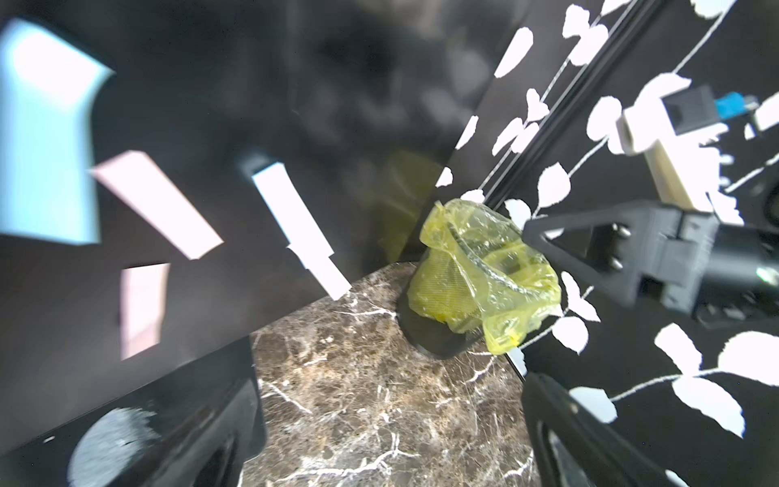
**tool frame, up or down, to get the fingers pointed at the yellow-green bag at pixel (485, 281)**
down

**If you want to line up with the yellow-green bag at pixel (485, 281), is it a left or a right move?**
right

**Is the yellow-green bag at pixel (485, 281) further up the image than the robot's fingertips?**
yes

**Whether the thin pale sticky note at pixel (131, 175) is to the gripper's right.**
no

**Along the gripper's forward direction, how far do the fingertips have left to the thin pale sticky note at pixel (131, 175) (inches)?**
2.8

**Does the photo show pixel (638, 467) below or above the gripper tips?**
below

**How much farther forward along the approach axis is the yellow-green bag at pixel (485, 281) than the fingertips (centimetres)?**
30.4

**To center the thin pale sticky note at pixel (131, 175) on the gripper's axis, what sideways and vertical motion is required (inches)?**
left 4.9, then up 2.1

